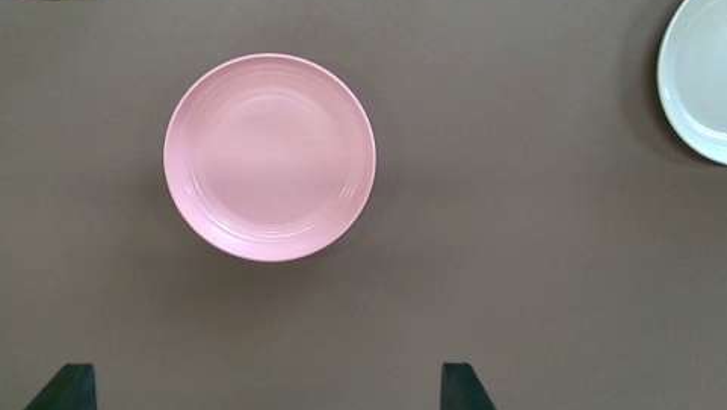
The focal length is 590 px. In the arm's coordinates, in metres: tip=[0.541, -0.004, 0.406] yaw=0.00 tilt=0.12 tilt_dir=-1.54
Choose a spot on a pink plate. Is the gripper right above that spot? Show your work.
Pink plate: pixel (269, 149)
Going straight down, the gripper lands at: (294, 133)
Offset right in the picture ≈ -0.025 m
Offset up in the picture ≈ -0.015 m
Picture right, in the arm's axes = (cos(yaw), sin(yaw)) = (cos(0.00), sin(0.00)) = (1.000, 0.000)
Picture up, in the arm's axes = (-sin(yaw), cos(yaw)) = (0.000, 1.000)
Move = offset right · picture right + offset up · picture up = -0.025 · (1.000, 0.000) + (-0.015) · (0.000, 1.000) = (-0.025, -0.015) m
New position = tip + move = (0.541, -0.004) + (-0.025, -0.015) = (0.516, -0.019) m
Distance to move = √((-0.025)² + (-0.015)²) = 0.029 m
Lined up (within 0.02 m)? 0.029 ≥ 0.02, so no
